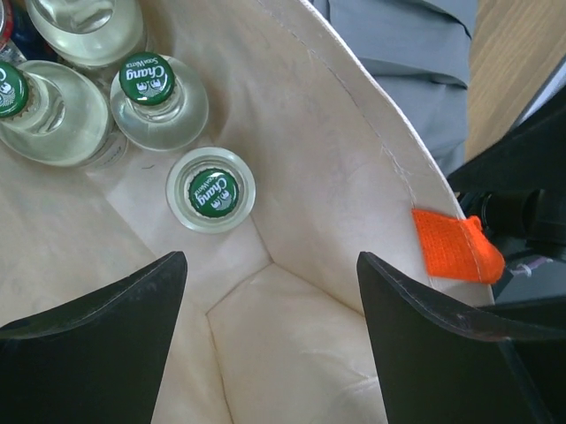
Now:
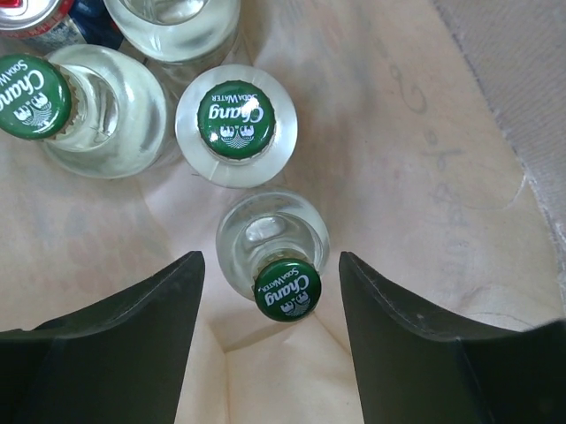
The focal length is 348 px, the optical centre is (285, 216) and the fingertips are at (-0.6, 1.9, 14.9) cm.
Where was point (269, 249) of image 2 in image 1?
[195, 172]
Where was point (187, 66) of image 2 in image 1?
[112, 69]
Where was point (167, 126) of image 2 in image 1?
[107, 117]
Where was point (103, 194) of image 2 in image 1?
[67, 191]
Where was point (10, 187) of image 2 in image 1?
out of view
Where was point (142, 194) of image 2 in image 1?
[103, 194]
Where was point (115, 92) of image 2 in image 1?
[61, 93]
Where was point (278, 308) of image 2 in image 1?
[209, 206]
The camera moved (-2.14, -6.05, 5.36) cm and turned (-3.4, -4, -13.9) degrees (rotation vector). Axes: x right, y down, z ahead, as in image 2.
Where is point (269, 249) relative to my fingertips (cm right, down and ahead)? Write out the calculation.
Match in image 1: (195, 172)
Lens distortion: small
With the camera's turn undone = (195, 172) rotated by (3.4, 4, 13.9) degrees = (235, 134)
Disparity in y = 134 - 249 = -115 px
Pixels from centre = 134 - 216 = -82 px
Depth = (focal length * move down - pixels from centre * move ahead) / disparity = (348 * (-6.05) - (-82) * 5.36) / (-115) = (-2105.4 - (-439.52)) / (-115) = -1665.88 / (-115) = 14.5 cm
Right of the camera = (x - centre x) * depth / focal length = (269 - 285) * 14.5 / 348 = -0.7 cm
Down from the camera = (y - centre y) * depth / focal length = (249 - 216) * 14.5 / 348 = 1.4 cm
Offset = (right, down, depth) - fingertips = (-0.7, 1.4, 14.5) - (-0.6, 1.9, 14.9) = (-0.1, -0.5, -0.4) cm
Between the fingers? yes
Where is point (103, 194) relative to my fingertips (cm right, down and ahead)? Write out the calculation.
Match in image 1: (67, 191)
Lens distortion: small
With the camera's turn undone = (67, 191) rotated by (3.4, 4, 13.9) degrees = (112, 124)
Disparity in y = 124 - 194 = -70 px
Pixels from centre = 124 - 216 = -92 px
Depth = (focal length * move down - pixels from centre * move ahead) / disparity = (348 * (-6.05) - (-92) * 5.36) / (-70) = (-2105.4 - (-493.12)) / (-70) = -1612.28 / (-70) = 23.0 cm
Right of the camera = (x - centre x) * depth / focal length = (103 - 285) * 23.0 / 348 = -12.0 cm
Down from the camera = (y - centre y) * depth / focal length = (194 - 216) * 23.0 / 348 = -1.5 cm
Offset = (right, down, depth) - fingertips = (-12.0, -1.5, 23.0) - (-0.6, 1.9, 14.9) = (-11.4, -3.4, 8.1) cm
Between the fingers? no
